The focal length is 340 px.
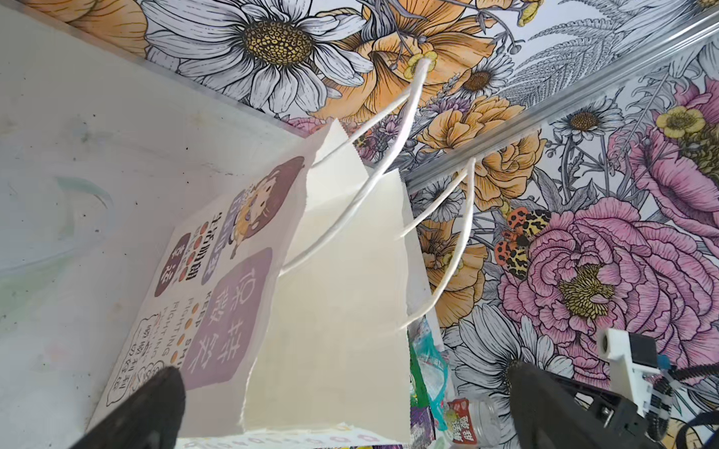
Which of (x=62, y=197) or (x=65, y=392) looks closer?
(x=65, y=392)

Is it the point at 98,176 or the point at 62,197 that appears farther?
the point at 98,176

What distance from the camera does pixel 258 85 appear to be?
1.836 ft

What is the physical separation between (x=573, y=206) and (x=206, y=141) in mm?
737

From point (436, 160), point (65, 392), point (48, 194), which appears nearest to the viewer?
point (65, 392)

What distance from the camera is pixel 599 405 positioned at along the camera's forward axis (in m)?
0.350

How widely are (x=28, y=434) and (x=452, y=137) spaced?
828 mm

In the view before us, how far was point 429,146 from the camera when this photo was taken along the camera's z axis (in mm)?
855

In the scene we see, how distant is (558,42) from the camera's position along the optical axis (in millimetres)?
600

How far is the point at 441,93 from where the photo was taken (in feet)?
2.201

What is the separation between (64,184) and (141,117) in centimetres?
12.3

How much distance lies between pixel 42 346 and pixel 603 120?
95.3 centimetres

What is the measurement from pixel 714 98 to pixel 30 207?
102.0 centimetres

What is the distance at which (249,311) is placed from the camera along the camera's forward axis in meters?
0.185

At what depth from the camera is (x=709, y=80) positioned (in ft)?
2.014

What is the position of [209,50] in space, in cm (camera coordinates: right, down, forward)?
(-22.4, -24.4, 48.1)

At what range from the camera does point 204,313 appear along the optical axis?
0.791ft

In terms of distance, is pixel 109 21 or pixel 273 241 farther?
pixel 109 21

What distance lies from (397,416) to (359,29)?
0.480 metres

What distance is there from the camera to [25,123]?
1.081 feet

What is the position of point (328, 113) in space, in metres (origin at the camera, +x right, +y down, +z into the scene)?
(-0.062, -0.210, 0.659)

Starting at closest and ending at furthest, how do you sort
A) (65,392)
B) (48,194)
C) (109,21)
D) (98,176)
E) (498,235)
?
(65,392) → (48,194) → (98,176) → (109,21) → (498,235)

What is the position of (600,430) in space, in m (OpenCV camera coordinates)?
(0.050, 0.040, 0.075)
